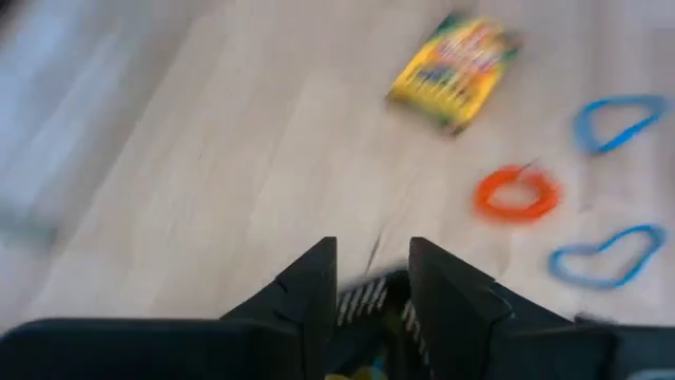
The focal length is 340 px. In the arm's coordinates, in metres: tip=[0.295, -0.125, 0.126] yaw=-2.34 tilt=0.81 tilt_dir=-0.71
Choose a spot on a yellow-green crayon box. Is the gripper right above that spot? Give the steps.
Yellow-green crayon box: at (446, 82)
Spot straight below the gripper: (369, 300)
Error right in the image ≈ 0.072 m
Error up in the image ≈ 0.177 m
Image right, in the arm's axes = (cos(yaw), sin(yaw)) = (cos(-2.34), sin(-2.34)) = (-0.696, -0.718)
Image up, in the arm's axes = (-sin(yaw), cos(yaw)) = (0.718, -0.696)
Move = error right * image right + error up * image up = 0.072 * (-0.696, -0.718) + 0.177 * (0.718, -0.696) = (0.077, -0.175) m
New position = tip + move = (0.295, -0.125) + (0.077, -0.175) = (0.372, -0.300) m
Distance to move = sqrt(0.077^2 + (-0.175)^2) = 0.191 m
Lined up (within 0.02 m)? 0.191 >= 0.02, so no
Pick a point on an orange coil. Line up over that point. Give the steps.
Orange coil: at (512, 174)
Spot straight below the gripper: (369, 300)
Error right in the image ≈ 0.110 m
Error up in the image ≈ 0.093 m
Image right, in the arm's axes = (cos(yaw), sin(yaw)) = (cos(-2.34), sin(-2.34)) = (-0.696, -0.718)
Image up, in the arm's axes = (-sin(yaw), cos(yaw)) = (0.718, -0.696)
Move = error right * image right + error up * image up = 0.110 * (-0.696, -0.718) + 0.093 * (0.718, -0.696) = (-0.010, -0.144) m
New position = tip + move = (0.295, -0.125) + (-0.010, -0.144) = (0.285, -0.269) m
Distance to move = sqrt((-0.010)^2 + (-0.144)^2) = 0.144 m
Lined up to begin with (within 0.02 m)? 0.144 >= 0.02, so no
